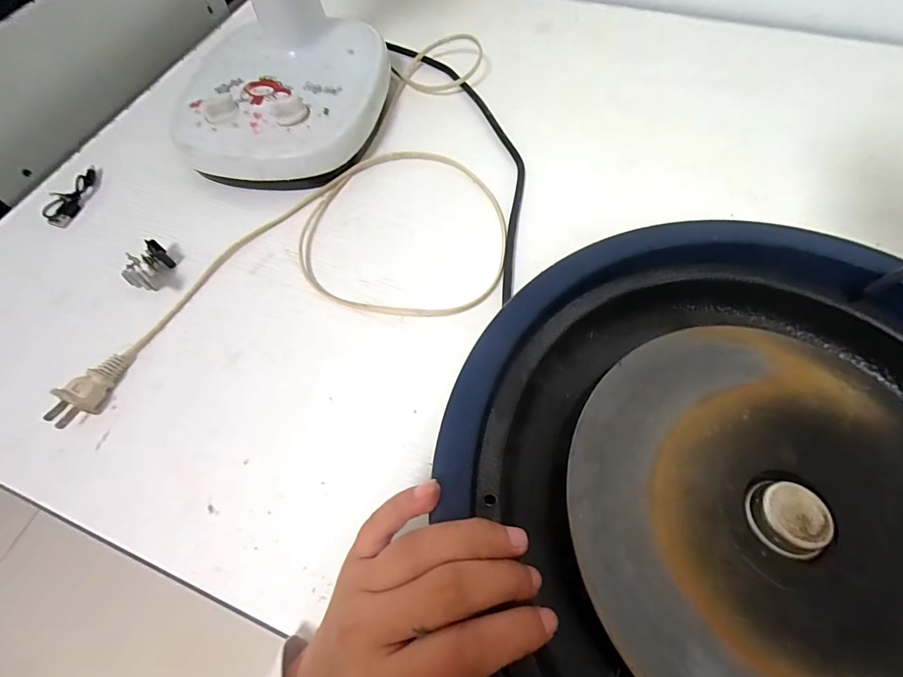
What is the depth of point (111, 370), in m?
0.36
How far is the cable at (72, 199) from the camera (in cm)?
38.0
